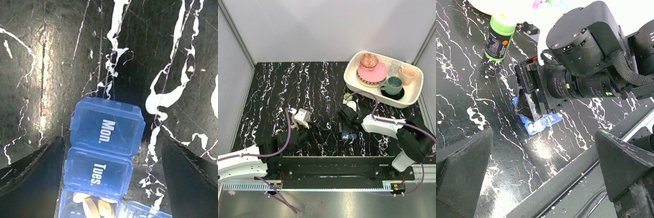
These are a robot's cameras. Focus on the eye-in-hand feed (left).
[INFO] the blue translucent pill box @ 100,164 depth (from camera): 146 mm
[INFO] lateral move to align with the blue translucent pill box @ 100,164: left by 7 mm
